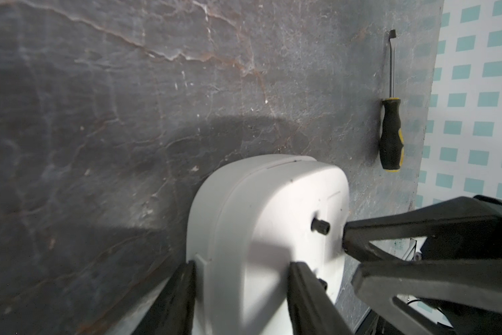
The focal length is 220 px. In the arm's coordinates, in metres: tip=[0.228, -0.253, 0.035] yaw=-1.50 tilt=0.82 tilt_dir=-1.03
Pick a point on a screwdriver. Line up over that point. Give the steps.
Screwdriver: pixel (392, 143)
Spot straight below the gripper: (238, 277)
Error right in the image ≈ 0.254 m
Error up in the image ≈ 0.036 m
Image right, in the arm's axes = (cos(yaw), sin(yaw)) = (cos(-1.50), sin(-1.50)) = (0.071, -0.997)
Image up, in the arm's axes = (-sin(yaw), cos(yaw)) = (0.997, 0.071)
Move = error right × image right + error up × image up = 0.254 × (0.071, -0.997) + 0.036 × (0.997, 0.071) = (0.054, -0.251) m
New position = tip + move = (0.228, -0.253) + (0.054, -0.251) = (0.282, -0.504) m
Length of the move = √(0.054² + (-0.251)²) = 0.257 m
Already lined up (within 0.02 m)? 0.257 ≥ 0.02, so no
